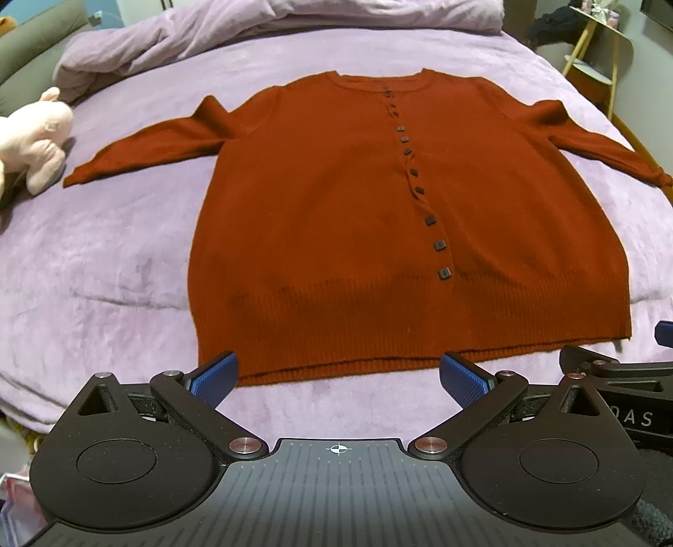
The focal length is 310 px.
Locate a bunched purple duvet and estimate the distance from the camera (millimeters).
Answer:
[252,21], 674 millimeters

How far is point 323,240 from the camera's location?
0.924ft

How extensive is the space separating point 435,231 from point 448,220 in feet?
0.067

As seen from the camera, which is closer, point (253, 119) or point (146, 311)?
point (146, 311)

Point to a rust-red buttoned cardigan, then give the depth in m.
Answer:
[336, 219], 0.294 m

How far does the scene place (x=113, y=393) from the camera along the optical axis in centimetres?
7.1

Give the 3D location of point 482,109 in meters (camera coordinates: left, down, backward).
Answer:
(-0.231, -0.269, -0.408)

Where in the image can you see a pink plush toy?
(33, 139)

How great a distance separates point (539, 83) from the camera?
0.493 metres

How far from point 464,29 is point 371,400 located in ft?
3.517

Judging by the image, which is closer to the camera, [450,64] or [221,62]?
[450,64]

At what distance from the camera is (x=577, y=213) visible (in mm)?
284

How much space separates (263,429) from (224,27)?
1.015 meters

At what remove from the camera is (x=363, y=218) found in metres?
0.294

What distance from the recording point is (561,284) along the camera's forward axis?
0.793ft

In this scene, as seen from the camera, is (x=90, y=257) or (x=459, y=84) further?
(x=459, y=84)

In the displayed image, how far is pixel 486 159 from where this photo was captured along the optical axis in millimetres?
338

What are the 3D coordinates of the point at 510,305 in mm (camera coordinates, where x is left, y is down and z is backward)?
(-151, 23, -244)

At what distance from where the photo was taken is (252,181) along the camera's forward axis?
330 mm

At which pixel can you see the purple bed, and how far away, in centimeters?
(105, 261), 30.5 centimeters

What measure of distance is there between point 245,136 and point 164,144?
15.2 centimetres
